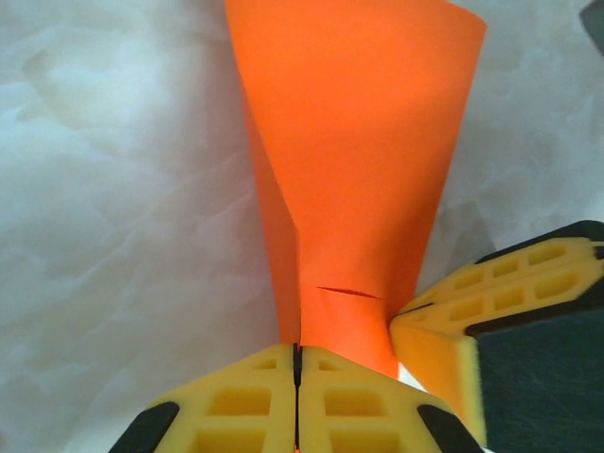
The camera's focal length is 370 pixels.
> Is the orange sheet at pixel 355,84 left or right of the robot hand?
Options: right | left
right
> how much further forward from fingertips to the orange sheet at pixel 355,84
Options: 4.5 centimetres | 6.8 centimetres
6.8 centimetres
